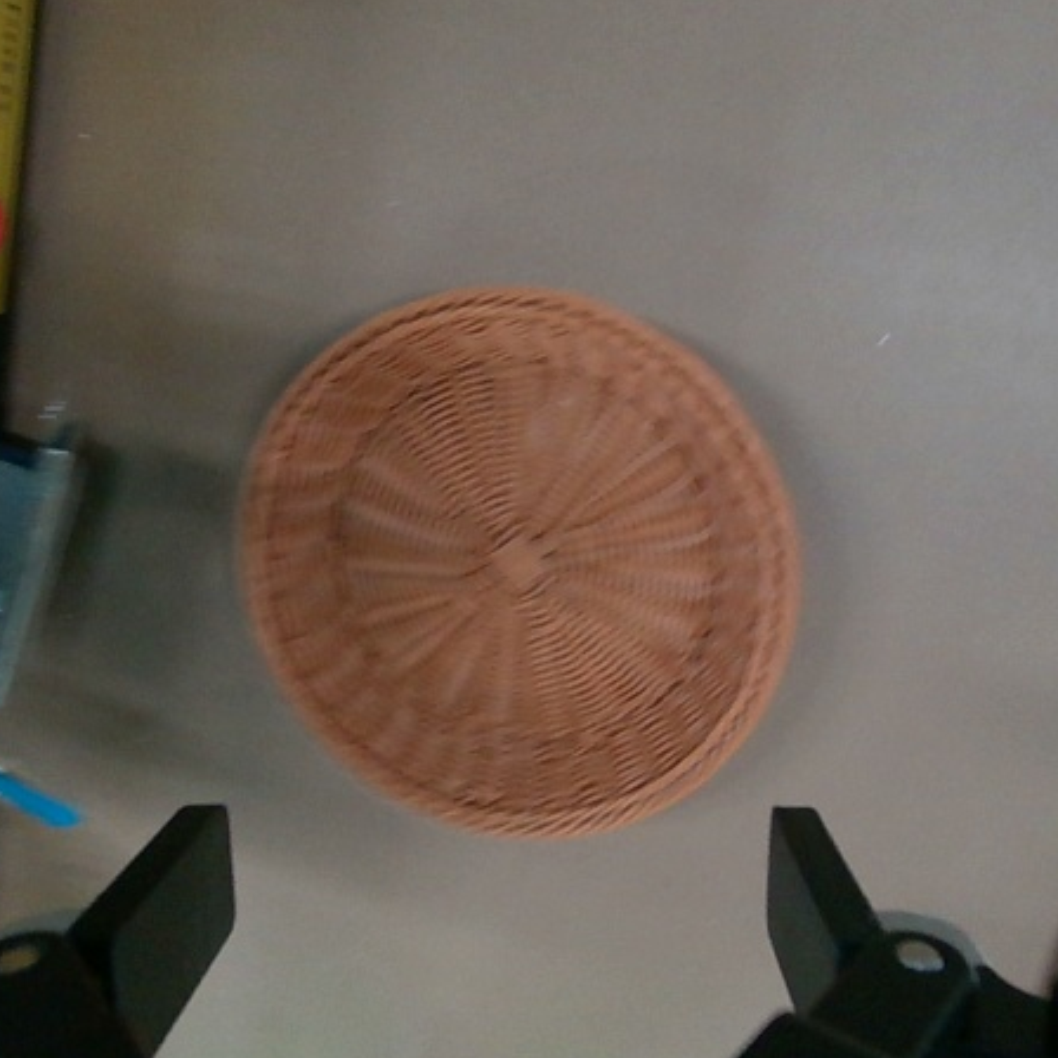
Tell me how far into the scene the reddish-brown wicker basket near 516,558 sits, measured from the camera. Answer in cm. roughly 50.5 cm
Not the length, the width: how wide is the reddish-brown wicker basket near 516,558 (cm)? roughly 29.2 cm
